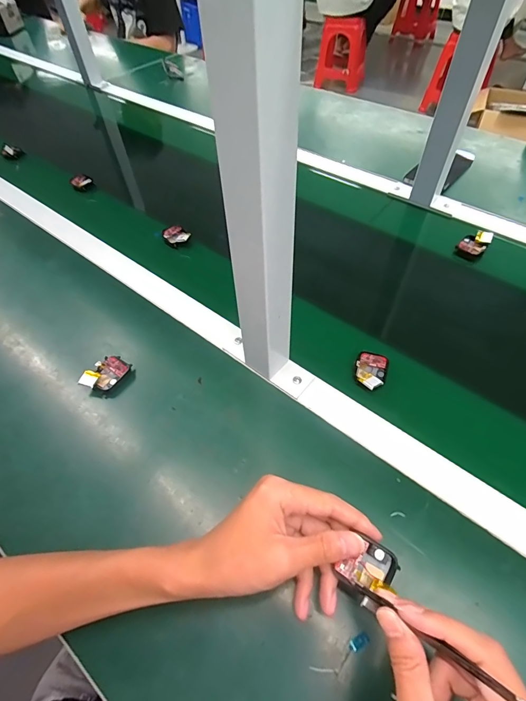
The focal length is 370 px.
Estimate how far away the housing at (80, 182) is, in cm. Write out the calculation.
Edge pixels: (69, 183), (93, 183)
Physical span ≈ 4.6 cm
Apparent span = 93 - 69 = 24 px
Distance from the camera = focal length × physical span / apparent span = 370 × 4.6 / 24 = 70.9 cm
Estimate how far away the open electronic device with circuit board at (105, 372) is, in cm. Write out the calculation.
Edge pixels: (82, 386), (119, 356)
Physical span ≈ 5.8 cm
Apparent span = √((119 - 82)² + (386 - 356)²) = 48 px
Distance from the camera = focal length × physical span / apparent span = 370 × 5.8 / 48 = 44.7 cm
